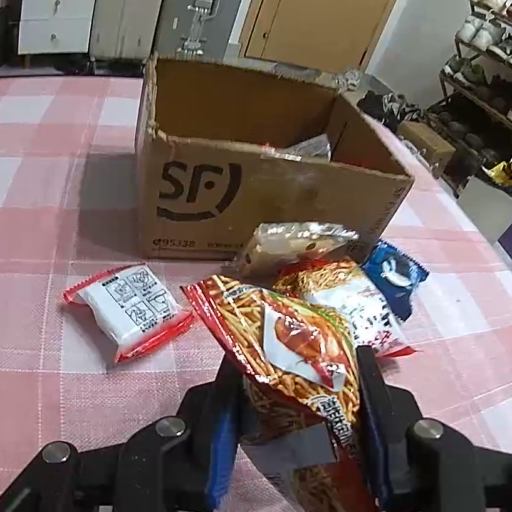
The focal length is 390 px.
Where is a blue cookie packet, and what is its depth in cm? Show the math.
Pixel: (396, 273)
Endpoints: (365, 261), (412, 293)
Size in the image = √((412 - 365)² + (293 - 261)²) = 57 px
Actual size ≈ 5.7 cm
Depth = focal length × actual size / size in the image = 390 × 5.7 / 57 = 39.0 cm
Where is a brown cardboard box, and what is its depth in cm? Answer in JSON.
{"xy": [434, 149], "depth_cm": 202.0}
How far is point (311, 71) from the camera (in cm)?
320.1
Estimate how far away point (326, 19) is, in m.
2.980
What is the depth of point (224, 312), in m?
0.102
